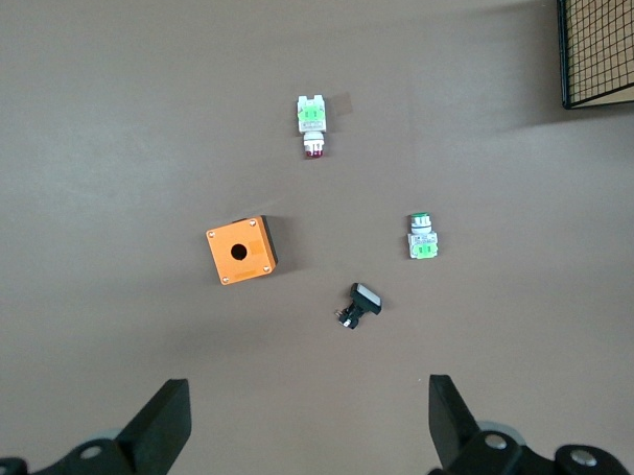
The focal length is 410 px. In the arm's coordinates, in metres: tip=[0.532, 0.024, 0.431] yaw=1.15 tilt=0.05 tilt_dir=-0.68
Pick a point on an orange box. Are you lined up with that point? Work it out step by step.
Orange box: at (239, 252)
Going straight down, the gripper lands at: (334, 236)
Error right in the image: about -0.125 m
Error up in the image: about -0.010 m
Image right, in the arm's axes = (cos(yaw), sin(yaw)) = (cos(1.15), sin(1.15)) = (0.408, 0.913)
Image up, in the arm's axes = (-sin(yaw), cos(yaw)) = (-0.913, 0.408)
Move = error right * image right + error up * image up = -0.125 * (0.408, 0.913) + (-0.010) * (-0.913, 0.408) = (-0.042, -0.118) m
Goal = tip + move = (0.532, 0.024) + (-0.042, -0.118) = (0.490, -0.094) m
Distance to move = sqrt((-0.042)^2 + (-0.118)^2) = 0.125 m
Lined up (within 0.02 m)? 0.125 >= 0.02, so no
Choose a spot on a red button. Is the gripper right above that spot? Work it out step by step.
Red button: at (311, 124)
Going straight down, the gripper lands at: (334, 236)
Error right in the image: about -0.026 m
Error up in the image: about 0.159 m
Image right, in the arm's axes = (cos(yaw), sin(yaw)) = (cos(1.15), sin(1.15)) = (0.408, 0.913)
Image up, in the arm's axes = (-sin(yaw), cos(yaw)) = (-0.913, 0.408)
Move = error right * image right + error up * image up = -0.026 * (0.408, 0.913) + 0.159 * (-0.913, 0.408) = (-0.156, 0.041) m
Goal = tip + move = (0.532, 0.024) + (-0.156, 0.041) = (0.376, 0.065) m
Distance to move = sqrt((-0.156)^2 + 0.041^2) = 0.161 m
Lined up (within 0.02 m)? 0.161 >= 0.02, so no
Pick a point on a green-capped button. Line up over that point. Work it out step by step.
Green-capped button: at (422, 237)
Going straight down, the gripper lands at: (334, 236)
Error right in the image: about 0.125 m
Error up in the image: about -0.001 m
Image right, in the arm's axes = (cos(yaw), sin(yaw)) = (cos(1.15), sin(1.15)) = (0.408, 0.913)
Image up, in the arm's axes = (-sin(yaw), cos(yaw)) = (-0.913, 0.408)
Move = error right * image right + error up * image up = 0.125 * (0.408, 0.913) + (-0.001) * (-0.913, 0.408) = (0.052, 0.114) m
Goal = tip + move = (0.532, 0.024) + (0.052, 0.114) = (0.584, 0.138) m
Distance to move = sqrt(0.052^2 + 0.114^2) = 0.125 m
Lined up before moving (within 0.02 m)? 0.125 >= 0.02, so no
